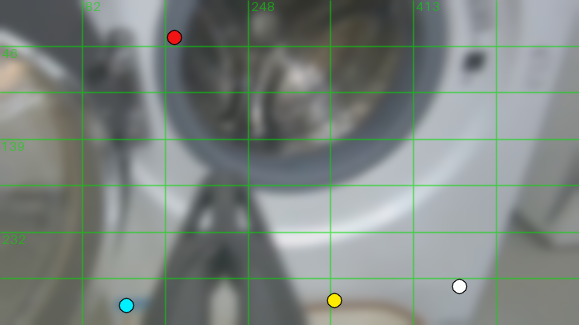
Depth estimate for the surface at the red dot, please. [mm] 396 mm
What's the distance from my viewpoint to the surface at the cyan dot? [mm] 550 mm
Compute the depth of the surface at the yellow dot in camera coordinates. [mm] 601 mm
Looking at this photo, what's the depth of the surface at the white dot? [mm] 629 mm
